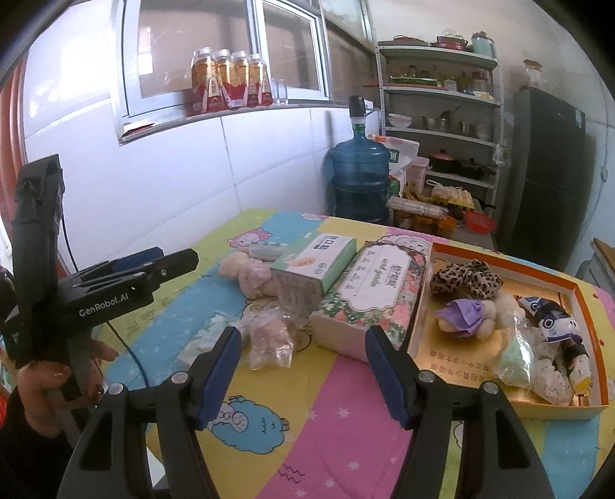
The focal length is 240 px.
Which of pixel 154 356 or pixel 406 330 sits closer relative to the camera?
pixel 406 330

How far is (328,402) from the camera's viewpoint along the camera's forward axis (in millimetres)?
184

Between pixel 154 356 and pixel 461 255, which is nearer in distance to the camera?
pixel 154 356

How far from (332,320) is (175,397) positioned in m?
0.151

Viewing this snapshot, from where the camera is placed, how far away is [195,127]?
1.337 ft

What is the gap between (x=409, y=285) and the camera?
0.215 m

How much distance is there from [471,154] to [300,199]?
1761 mm

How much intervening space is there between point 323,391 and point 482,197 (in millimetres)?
2102

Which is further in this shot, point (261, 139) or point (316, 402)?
point (261, 139)

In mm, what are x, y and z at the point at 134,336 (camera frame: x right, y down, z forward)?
(-246, 99, 265)

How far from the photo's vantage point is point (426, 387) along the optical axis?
66 mm

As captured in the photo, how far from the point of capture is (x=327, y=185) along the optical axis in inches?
39.50

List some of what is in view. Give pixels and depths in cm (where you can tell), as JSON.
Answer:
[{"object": "purple-capped plush", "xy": [465, 317], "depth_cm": 18.2}, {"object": "orange-rimmed box", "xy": [511, 265]}, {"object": "floral tissue box", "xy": [373, 292], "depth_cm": 20.9}, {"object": "leopard scrunchie", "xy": [465, 278], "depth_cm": 22.1}, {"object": "pink dress", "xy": [250, 276], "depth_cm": 30.5}, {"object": "green-white tissue box", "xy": [313, 265], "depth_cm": 23.9}]

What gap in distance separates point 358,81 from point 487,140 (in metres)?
1.171

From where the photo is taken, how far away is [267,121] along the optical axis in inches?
23.26

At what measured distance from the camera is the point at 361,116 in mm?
800

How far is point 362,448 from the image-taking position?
0.472 feet

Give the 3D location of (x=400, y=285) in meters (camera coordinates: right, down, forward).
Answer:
(0.092, 0.016, 0.213)
